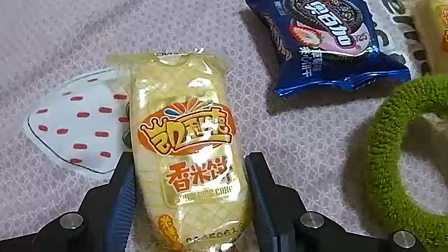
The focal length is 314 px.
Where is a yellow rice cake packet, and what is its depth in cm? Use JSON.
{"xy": [187, 154], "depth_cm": 10.8}
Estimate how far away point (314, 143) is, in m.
0.126
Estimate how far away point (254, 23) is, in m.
0.171
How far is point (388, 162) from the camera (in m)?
0.101
